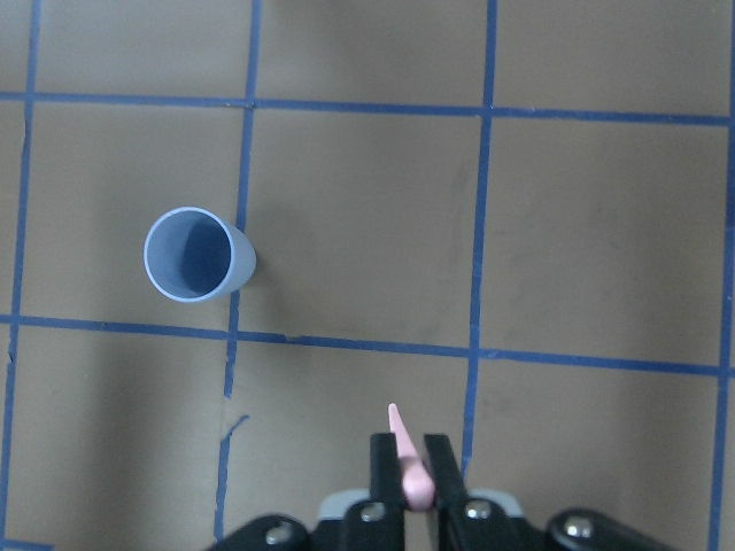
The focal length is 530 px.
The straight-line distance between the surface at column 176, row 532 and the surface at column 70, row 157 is 16 in.
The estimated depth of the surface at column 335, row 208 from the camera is 21 in.
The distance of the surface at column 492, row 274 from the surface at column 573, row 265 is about 3 in.
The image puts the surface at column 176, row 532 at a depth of 22 in.
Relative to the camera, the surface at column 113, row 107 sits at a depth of 22 in.
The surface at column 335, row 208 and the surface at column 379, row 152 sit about 3 in from each other.
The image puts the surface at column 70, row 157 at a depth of 22 in.
